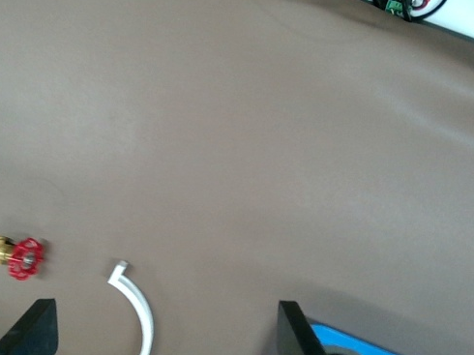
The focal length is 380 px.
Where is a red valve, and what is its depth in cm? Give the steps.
Position in the image: (27, 256)
Opposite edges: (16, 277), (35, 240)
Size in pixels = √((35 - 16)² + (277 - 240)²) = 42 px
Actual size ≈ 4.8 cm
Depth = focal length × actual size / size in pixels = 380 × 4.8 / 42 = 43.4 cm
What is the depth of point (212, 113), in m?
0.47
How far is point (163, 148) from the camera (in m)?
0.48
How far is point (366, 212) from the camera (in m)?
0.47
